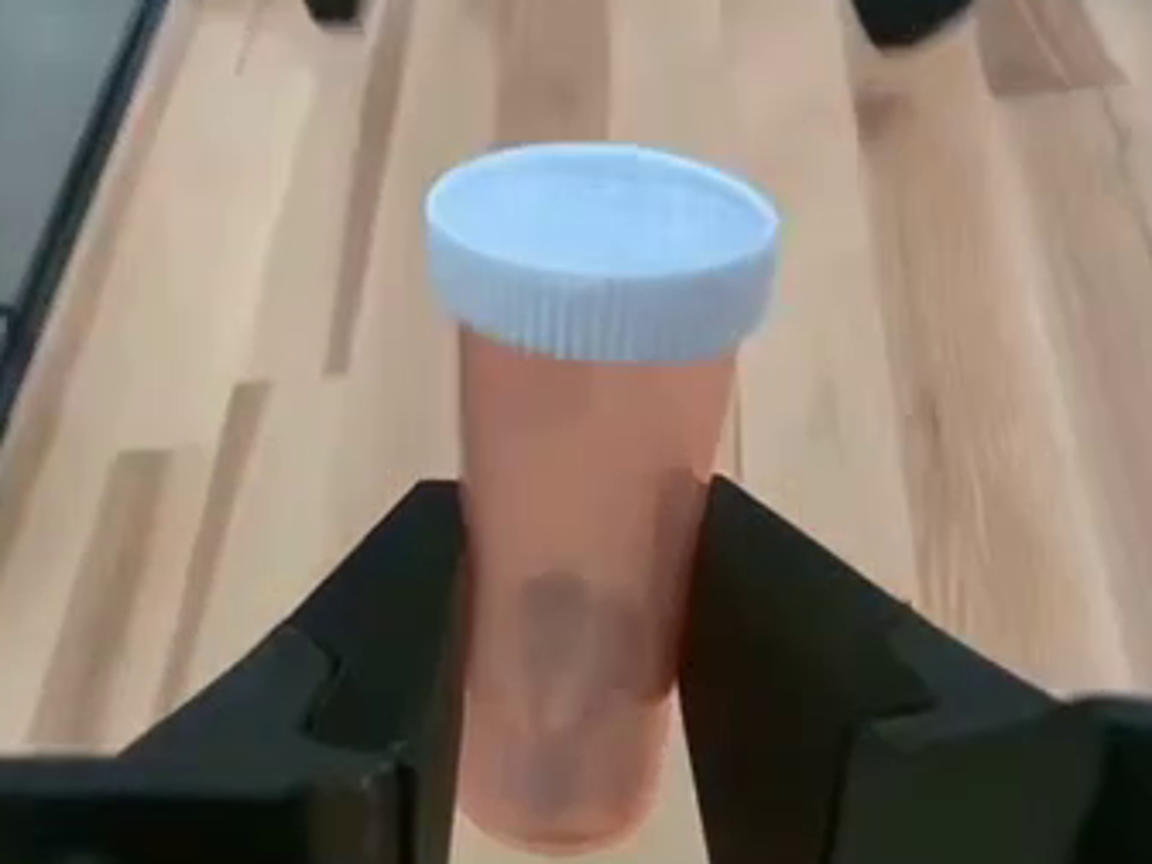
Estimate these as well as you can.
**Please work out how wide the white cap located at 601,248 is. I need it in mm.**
Approximately 24 millimeters

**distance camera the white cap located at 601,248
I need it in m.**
Approximately 0.074 meters

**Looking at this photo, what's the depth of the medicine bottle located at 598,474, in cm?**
Approximately 8.2 centimeters

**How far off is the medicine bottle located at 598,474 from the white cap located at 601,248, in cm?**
Approximately 1.8 centimeters

